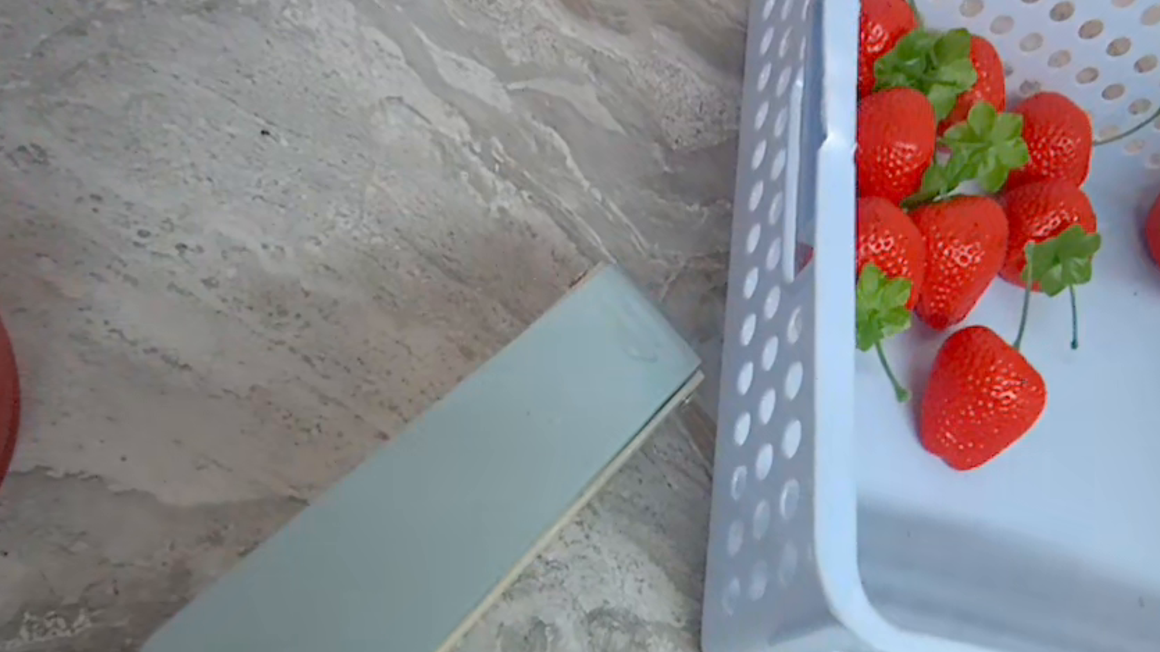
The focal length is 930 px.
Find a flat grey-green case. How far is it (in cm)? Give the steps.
Position in the image: (403, 562)
Endpoints: (328, 489), (469, 625)
Size in the image = sqrt((469 - 328)**2 + (625 - 489)**2) = 196 px
True size ~ 3.3 cm
Depth = focal length * true size / size in the image = 930 * 3.3 / 196 = 15.7 cm
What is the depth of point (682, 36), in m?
0.32
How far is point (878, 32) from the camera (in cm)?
31.5
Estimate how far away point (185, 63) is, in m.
0.24
